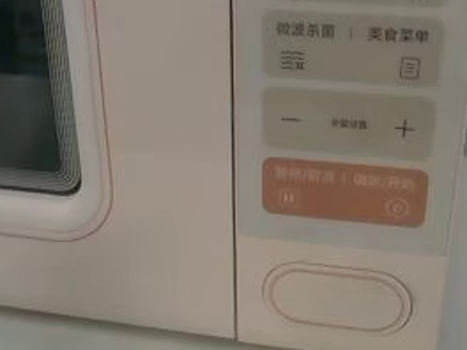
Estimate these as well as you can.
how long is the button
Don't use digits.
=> Two inches
